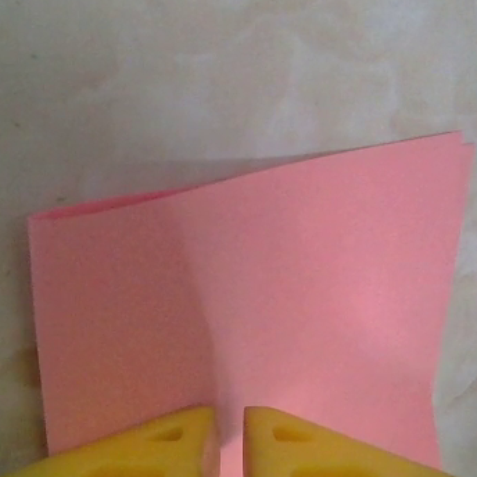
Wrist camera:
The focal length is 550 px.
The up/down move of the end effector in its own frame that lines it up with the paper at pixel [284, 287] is 2.2 cm up.
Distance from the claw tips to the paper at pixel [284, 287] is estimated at 2.7 cm.
